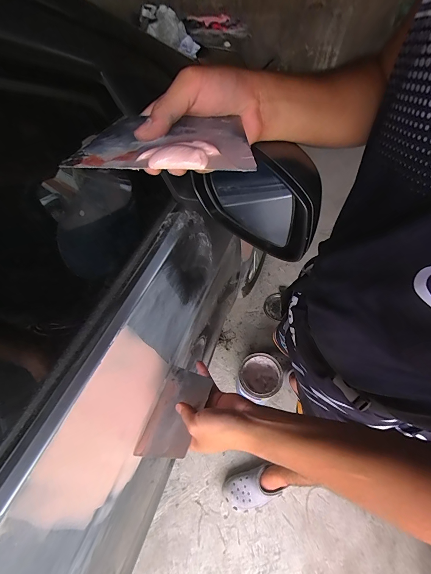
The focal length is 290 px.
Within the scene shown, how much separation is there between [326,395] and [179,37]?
76.6cm

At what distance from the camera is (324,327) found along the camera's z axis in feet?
1.218

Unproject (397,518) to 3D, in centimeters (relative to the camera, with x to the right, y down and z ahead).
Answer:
(16.0, 20.3, 24.8)

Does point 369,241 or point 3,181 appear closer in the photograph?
point 369,241

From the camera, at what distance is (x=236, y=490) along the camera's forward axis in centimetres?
102.5

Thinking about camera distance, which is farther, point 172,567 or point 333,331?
point 172,567

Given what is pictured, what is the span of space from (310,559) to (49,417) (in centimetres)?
114.5

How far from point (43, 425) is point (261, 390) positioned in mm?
983

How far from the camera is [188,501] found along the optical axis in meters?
1.051

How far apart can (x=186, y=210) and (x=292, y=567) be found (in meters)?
1.211

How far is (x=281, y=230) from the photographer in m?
0.529

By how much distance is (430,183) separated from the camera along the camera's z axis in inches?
8.77

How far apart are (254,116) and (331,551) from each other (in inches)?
52.51

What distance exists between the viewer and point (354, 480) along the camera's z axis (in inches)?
10.81

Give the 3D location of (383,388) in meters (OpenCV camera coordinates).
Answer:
(0.194, 0.117, 0.330)

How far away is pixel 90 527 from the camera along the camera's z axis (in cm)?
35.5

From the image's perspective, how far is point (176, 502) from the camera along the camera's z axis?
105.3 cm

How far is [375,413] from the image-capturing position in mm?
396

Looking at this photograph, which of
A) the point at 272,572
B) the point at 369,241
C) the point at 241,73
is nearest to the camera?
the point at 241,73

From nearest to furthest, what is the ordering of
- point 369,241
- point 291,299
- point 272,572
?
1. point 369,241
2. point 291,299
3. point 272,572

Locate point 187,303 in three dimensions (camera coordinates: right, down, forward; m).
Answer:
(-0.050, 0.030, 0.514)

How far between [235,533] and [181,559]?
0.195 meters

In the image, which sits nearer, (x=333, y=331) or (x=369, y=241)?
(x=369, y=241)
